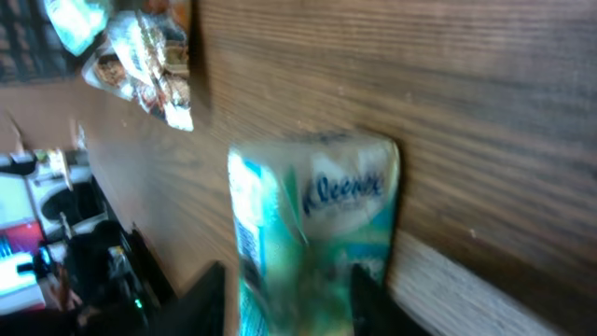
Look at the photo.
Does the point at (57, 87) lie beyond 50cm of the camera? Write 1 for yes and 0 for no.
1
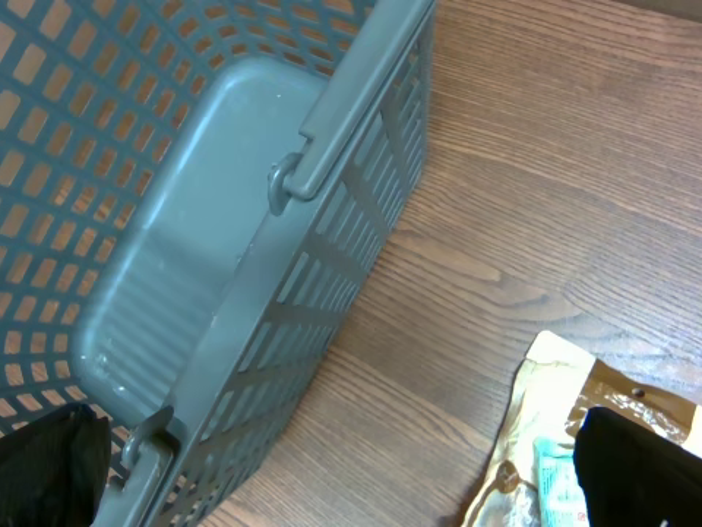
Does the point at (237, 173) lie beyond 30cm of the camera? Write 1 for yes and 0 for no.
1
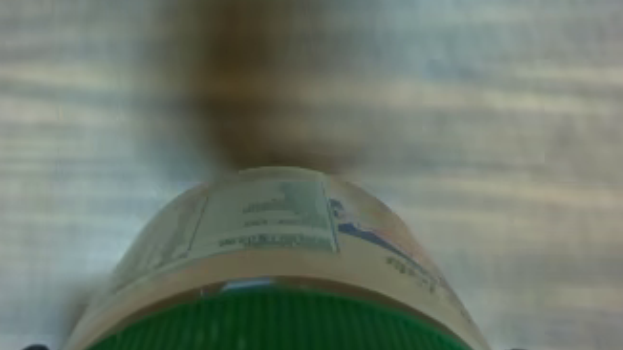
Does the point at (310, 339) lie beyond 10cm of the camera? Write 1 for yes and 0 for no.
0
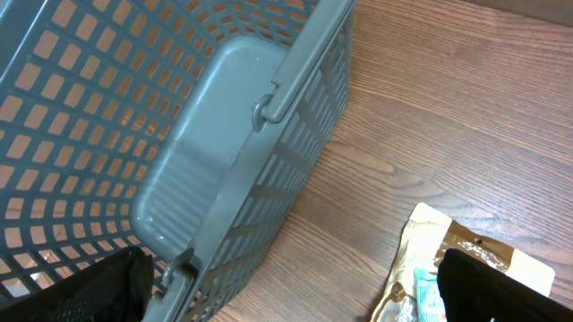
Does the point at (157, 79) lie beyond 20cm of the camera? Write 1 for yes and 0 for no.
1
